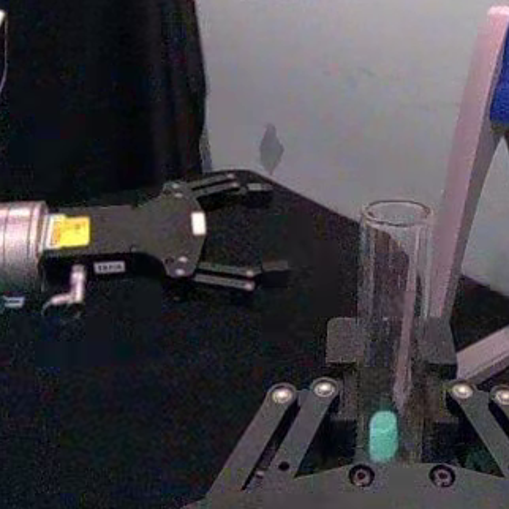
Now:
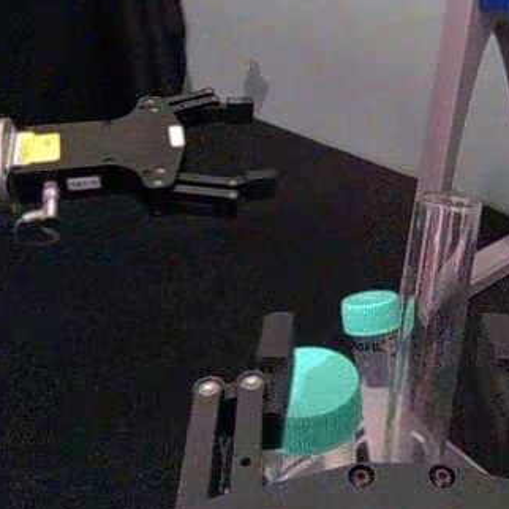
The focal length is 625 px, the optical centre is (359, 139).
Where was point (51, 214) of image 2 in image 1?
[78, 299]
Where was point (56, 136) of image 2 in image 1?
[86, 221]
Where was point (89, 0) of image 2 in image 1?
[116, 58]
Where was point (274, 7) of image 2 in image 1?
[294, 77]
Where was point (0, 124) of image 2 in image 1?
[36, 207]
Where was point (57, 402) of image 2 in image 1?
[69, 479]
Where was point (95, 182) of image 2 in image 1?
[120, 266]
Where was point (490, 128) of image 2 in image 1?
[498, 215]
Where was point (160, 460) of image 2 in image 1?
out of view
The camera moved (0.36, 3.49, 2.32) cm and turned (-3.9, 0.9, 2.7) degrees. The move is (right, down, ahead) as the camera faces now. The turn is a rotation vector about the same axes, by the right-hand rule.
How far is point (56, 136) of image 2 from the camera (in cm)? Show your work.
Match in image 1: (86, 221)
Lens distortion: small
Corrected for the turn = (86, 221) rotated by (3.9, -0.9, -2.7) degrees = (79, 191)
Parallax in y = 191 - 136 = 55 px
Pixels from centre = 191 - 139 = 52 px
Depth = (focal length · move down - pixels from centre · move ahead) / parallax = (625 · 3.49 - 52 · 2.32) / 55 = (2181.25 - 120.64) / 55 = 2060.61 / 55 = 37.5 cm
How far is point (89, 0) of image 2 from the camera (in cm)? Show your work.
Match in image 1: (116, 58)
Lens distortion: small
Corrected for the turn = (116, 58) rotated by (3.9, -0.9, -2.7) degrees = (97, 26)
Parallax in y = 26 - 0 = 26 px
Pixels from centre = 26 - 139 = -113 px
Depth = (focal length · move down - pixels from centre · move ahead) / parallax = (625 · 3.49 - (-113) · 2.32) / 26 = (2181.25 - (-262.16)) / 26 = 2443.41 / 26 = 94.0 cm
